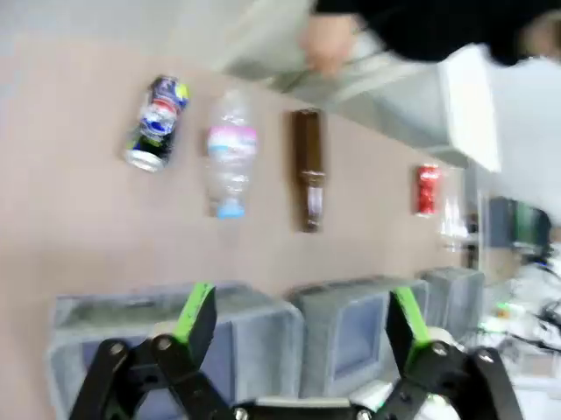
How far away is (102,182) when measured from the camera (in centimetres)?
34.0

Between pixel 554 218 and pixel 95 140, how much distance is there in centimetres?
363.4

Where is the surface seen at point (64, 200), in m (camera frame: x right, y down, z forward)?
(-0.252, -0.016, 0.311)

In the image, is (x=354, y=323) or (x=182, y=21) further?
(x=182, y=21)

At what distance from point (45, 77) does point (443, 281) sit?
858mm

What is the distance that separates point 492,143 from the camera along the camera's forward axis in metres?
1.335

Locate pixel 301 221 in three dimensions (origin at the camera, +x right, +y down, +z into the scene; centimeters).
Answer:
(3.5, 1.2, 52.0)

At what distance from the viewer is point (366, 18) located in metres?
0.498

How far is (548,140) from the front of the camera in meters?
2.367

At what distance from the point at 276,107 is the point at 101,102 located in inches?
10.82

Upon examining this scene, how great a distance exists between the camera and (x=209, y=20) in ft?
4.555

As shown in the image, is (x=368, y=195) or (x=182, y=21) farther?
(x=182, y=21)

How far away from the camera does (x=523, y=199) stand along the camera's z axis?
2.677 metres

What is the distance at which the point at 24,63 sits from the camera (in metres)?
0.270

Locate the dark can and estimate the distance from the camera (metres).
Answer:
(156,122), 0.340 metres

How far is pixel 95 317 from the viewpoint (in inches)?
10.71

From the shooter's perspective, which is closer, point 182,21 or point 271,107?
point 271,107

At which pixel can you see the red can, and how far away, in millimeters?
(429,187), 721 millimeters

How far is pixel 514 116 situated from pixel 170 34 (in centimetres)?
277.8
